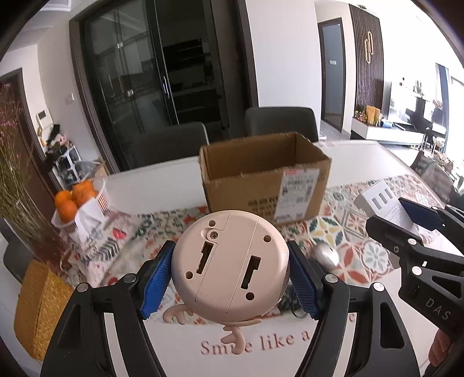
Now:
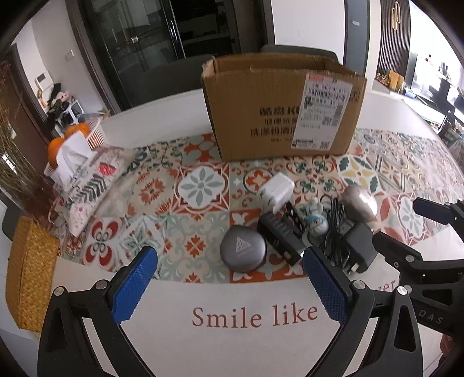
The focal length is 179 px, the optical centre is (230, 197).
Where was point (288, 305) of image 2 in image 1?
[270, 335]
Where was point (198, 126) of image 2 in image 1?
[194, 198]
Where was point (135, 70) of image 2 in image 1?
[130, 123]
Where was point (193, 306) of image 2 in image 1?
[201, 340]
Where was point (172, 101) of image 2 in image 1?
[168, 168]
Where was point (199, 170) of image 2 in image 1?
hidden
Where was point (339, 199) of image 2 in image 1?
[308, 257]
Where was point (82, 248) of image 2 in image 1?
hidden
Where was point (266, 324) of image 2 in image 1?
[255, 349]
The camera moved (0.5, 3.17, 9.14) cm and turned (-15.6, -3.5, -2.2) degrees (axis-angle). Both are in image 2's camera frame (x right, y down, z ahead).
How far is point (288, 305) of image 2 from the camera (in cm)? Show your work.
Same point in image 1: (270, 335)
Lens distortion: too large to triangulate
Estimated depth ≈ 17.0 cm
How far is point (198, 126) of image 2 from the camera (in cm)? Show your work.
Same point in image 1: (194, 198)
Lens distortion: too large to triangulate
Estimated depth ≈ 39.0 cm
